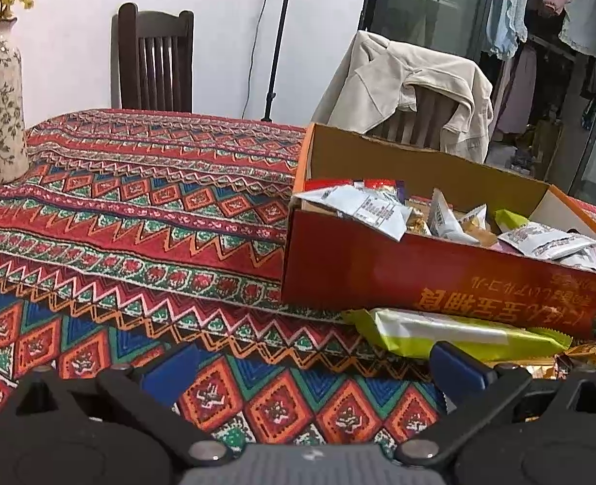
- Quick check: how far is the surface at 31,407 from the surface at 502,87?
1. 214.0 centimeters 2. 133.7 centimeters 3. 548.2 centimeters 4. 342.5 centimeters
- 4.
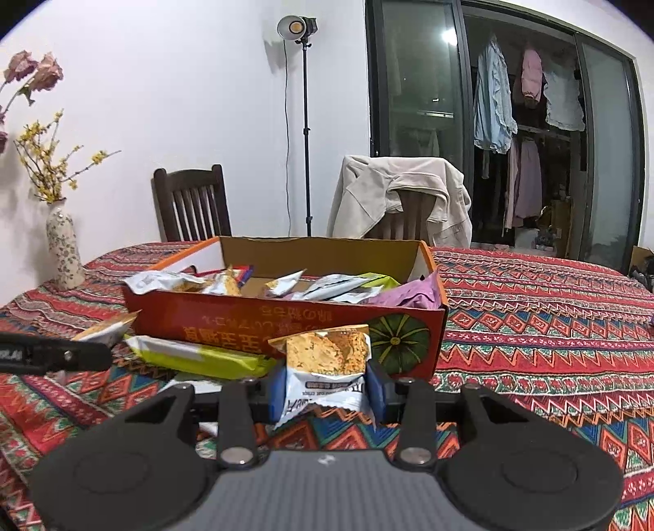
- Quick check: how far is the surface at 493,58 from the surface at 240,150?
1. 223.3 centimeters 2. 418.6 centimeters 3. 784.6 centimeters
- 1.
